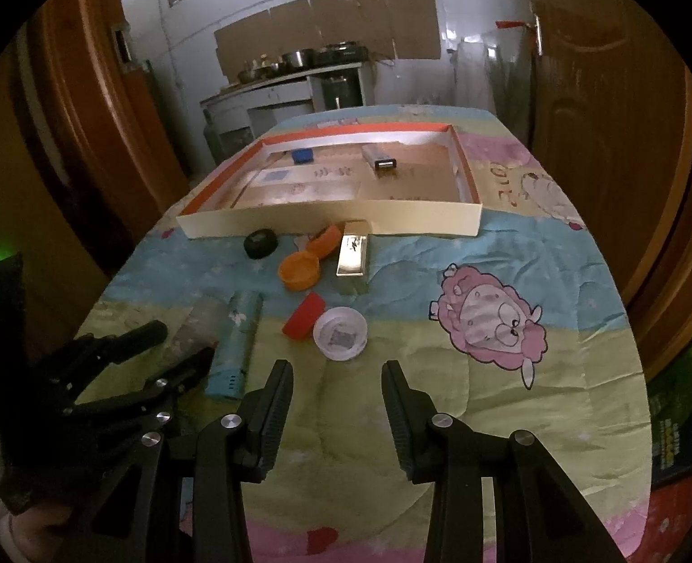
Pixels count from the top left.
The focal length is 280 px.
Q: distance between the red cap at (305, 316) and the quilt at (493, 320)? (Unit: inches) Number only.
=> 4.5
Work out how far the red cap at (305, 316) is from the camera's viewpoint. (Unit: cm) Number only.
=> 15.3
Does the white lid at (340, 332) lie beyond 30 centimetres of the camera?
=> no
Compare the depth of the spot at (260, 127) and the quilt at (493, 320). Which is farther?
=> spot at (260, 127)
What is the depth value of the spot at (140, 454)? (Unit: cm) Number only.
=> 5.0
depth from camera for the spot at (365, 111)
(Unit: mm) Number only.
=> 562
